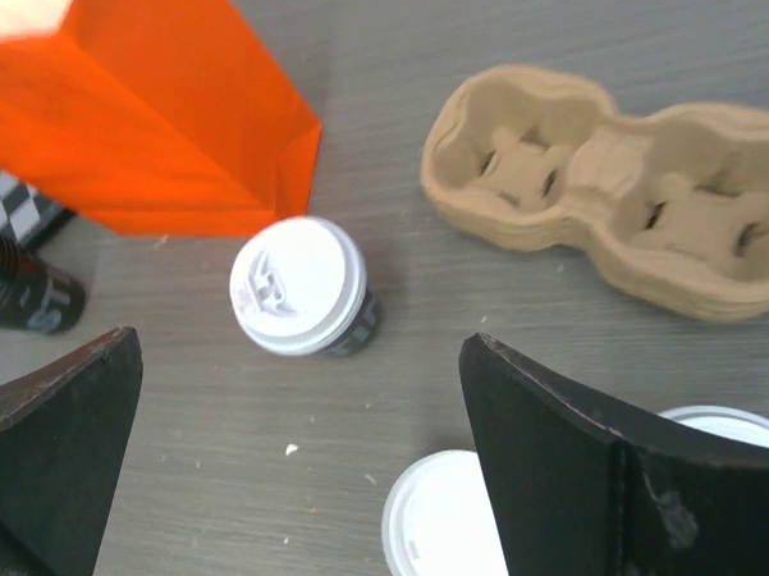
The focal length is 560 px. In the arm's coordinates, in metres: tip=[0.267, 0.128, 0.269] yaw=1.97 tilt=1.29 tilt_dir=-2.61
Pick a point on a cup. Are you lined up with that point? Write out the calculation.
Cup: at (307, 312)
Going straight down, the gripper lands at: (460, 439)
Gap right in the picture ≈ -0.067 m
Gap up in the picture ≈ 0.066 m
Picture right, in the arm's axes = (cos(yaw), sin(yaw)) = (cos(1.97), sin(1.97)) = (-0.389, 0.921)
Picture up, in the arm's axes = (-sin(yaw), cos(yaw)) = (-0.921, -0.389)
Move = gap right × picture right + gap up × picture up = -0.067 × (-0.389, 0.921) + 0.066 × (-0.921, -0.389) = (-0.035, -0.087) m
Target = tip + move = (0.267, 0.128) + (-0.035, -0.087) = (0.232, 0.041) m
Distance to move = √((-0.035)² + (-0.087)²) = 0.094 m
Lined up (within 0.02 m)? 0.094 ≥ 0.02, so no
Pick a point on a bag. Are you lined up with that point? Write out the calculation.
Bag: at (115, 91)
Going straight down, the gripper lands at: (460, 439)
Gap right in the picture ≈ -0.126 m
Gap up in the picture ≈ 0.162 m
Picture right, in the arm's axes = (cos(yaw), sin(yaw)) = (cos(1.97), sin(1.97)) = (-0.389, 0.921)
Picture up, in the arm's axes = (-sin(yaw), cos(yaw)) = (-0.921, -0.389)
Move = gap right × picture right + gap up × picture up = -0.126 × (-0.389, 0.921) + 0.162 × (-0.921, -0.389) = (-0.100, -0.179) m
Target = tip + move = (0.267, 0.128) + (-0.100, -0.179) = (0.167, -0.051) m
Distance to move = √((-0.100)² + (-0.179)²) = 0.205 m
Lined up (within 0.02 m)? 0.205 ≥ 0.02, so no
